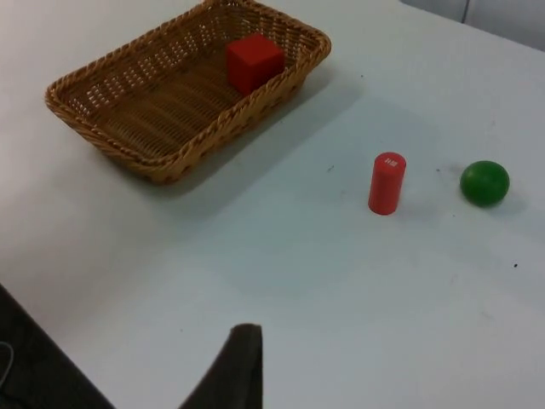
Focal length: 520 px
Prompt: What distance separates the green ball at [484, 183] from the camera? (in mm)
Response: Depth: 495 mm.

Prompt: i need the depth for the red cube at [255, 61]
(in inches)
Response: Depth: 23 in.

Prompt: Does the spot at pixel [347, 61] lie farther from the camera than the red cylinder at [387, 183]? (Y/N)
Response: Y

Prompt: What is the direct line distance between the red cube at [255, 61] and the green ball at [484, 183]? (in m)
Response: 0.28 m

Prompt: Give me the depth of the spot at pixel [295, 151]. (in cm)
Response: Estimated at 58 cm.

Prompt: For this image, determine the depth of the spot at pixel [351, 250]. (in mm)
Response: 488 mm.

